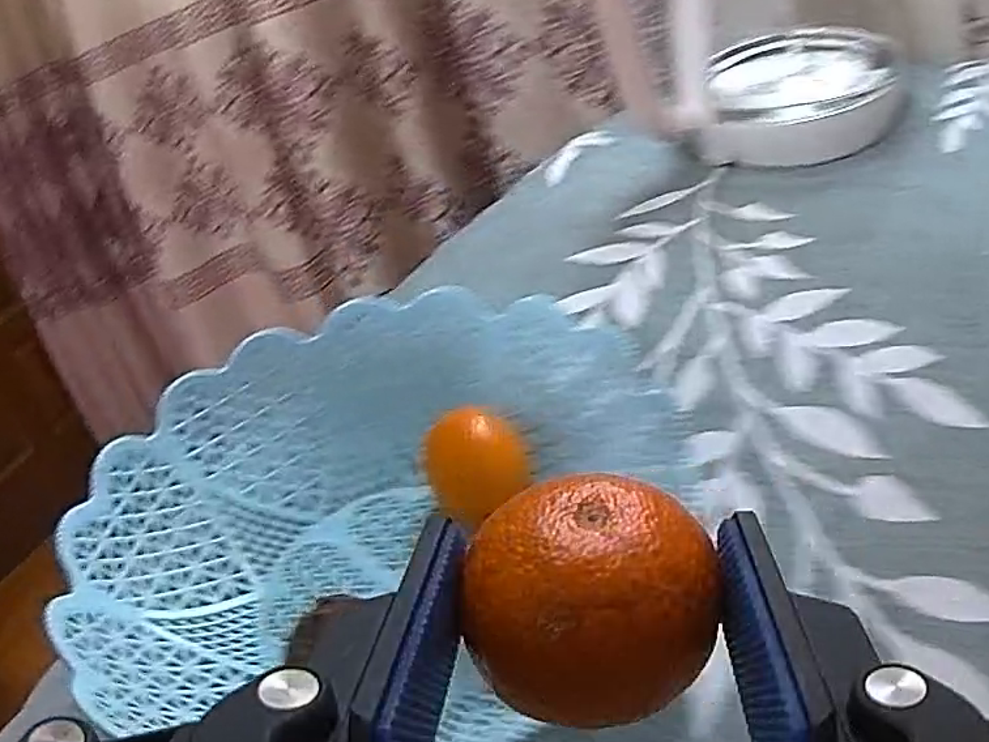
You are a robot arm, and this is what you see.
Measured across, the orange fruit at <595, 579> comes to 3.6 centimeters.
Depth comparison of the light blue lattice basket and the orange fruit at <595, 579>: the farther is the light blue lattice basket.
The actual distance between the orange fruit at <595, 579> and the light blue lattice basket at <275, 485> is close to 24.0 centimeters.
